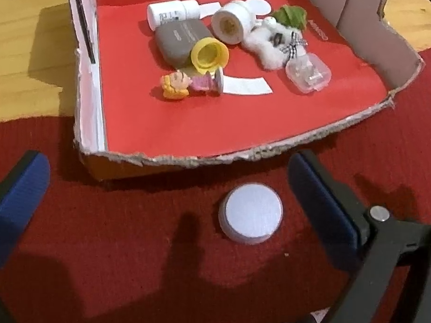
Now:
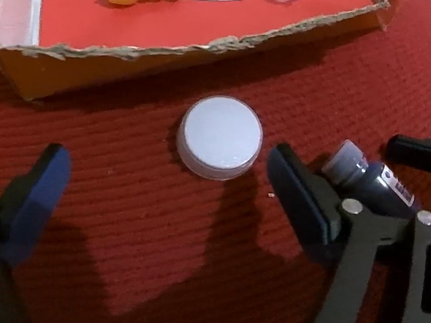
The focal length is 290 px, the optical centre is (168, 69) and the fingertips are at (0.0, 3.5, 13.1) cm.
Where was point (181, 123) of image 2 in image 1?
[222, 204]
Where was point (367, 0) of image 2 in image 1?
[379, 85]
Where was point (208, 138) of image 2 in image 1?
[242, 216]
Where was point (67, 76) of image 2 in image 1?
[138, 171]
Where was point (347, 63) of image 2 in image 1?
[356, 145]
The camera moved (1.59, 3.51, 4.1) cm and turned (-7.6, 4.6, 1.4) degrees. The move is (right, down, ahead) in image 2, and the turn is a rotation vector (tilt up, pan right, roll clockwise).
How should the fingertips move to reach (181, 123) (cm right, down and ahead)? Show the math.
Same point in image 1: (222, 204)
Lens distortion: too large to triangulate
Estimated depth ≈ 13.5 cm
Right of the camera = (x − centre x) × depth / focal length = (181 − 168) × 13.5 / 290 = 0.6 cm
Down from the camera = (y − centre y) × depth / focal length = (123 − 69) × 13.5 / 290 = 2.5 cm
From the fingertips = (right, down, depth) − fingertips = (0.6, 2.5, 13.5) − (0.0, 3.5, 13.1) = (0.6, -1.0, 0.4) cm
Is that point where the fingertips would close? maybe
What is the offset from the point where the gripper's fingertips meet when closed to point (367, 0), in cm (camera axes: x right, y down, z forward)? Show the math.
Same point in image 1: (379, 85)
Lens distortion: too large to triangulate
Estimated depth ≈ 19.3 cm
Right of the camera ≈ 16.4 cm
Down from the camera ≈ -5.7 cm
From the fingertips = (right, down, depth) − fingertips = (16.4, -5.7, 19.3) − (0.0, 3.5, 13.1) = (16.4, -9.2, 6.2) cm
Is that point where the fingertips would close? no
